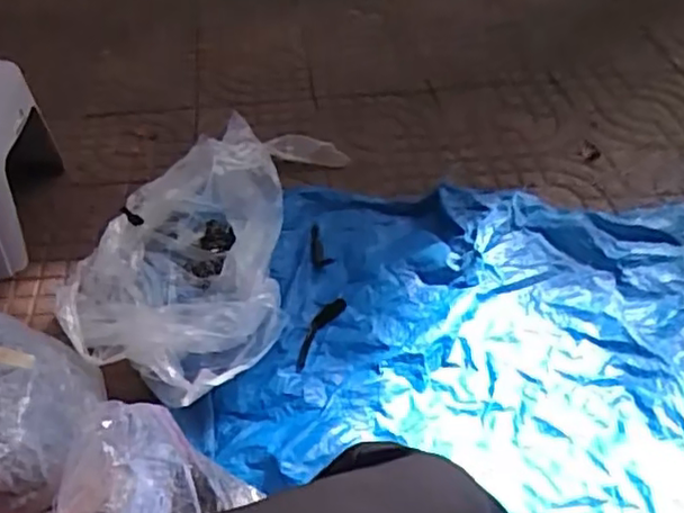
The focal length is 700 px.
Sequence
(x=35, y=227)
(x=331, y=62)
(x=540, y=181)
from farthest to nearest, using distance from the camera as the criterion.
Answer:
(x=331, y=62), (x=540, y=181), (x=35, y=227)

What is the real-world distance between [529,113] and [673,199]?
0.304 metres

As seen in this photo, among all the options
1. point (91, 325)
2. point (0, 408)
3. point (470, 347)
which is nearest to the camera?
point (0, 408)

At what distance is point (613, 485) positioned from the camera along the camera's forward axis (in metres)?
0.895

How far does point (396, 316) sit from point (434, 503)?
66.2 cm

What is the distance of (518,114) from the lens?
56.50 inches

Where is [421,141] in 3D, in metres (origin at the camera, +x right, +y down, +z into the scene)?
(0.144, -0.221, 1.389)

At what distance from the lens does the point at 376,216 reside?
121.9 centimetres

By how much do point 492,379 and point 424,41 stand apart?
3.043ft

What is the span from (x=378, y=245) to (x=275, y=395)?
1.119ft

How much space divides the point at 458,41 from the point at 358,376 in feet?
3.176

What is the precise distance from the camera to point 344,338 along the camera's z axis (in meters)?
1.033

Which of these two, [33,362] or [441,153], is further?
[441,153]

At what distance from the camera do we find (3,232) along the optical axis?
107.4cm

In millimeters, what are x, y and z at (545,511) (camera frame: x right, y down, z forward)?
(226, 293, 869)

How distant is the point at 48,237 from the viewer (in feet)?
3.915

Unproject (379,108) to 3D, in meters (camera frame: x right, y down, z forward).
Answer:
(0.070, -0.299, 1.450)

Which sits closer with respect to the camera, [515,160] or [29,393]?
[29,393]

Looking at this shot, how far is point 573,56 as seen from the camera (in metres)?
1.662

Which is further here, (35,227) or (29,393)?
(35,227)

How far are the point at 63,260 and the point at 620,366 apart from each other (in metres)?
0.870

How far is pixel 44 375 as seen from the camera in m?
0.775

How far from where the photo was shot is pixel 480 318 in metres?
1.065
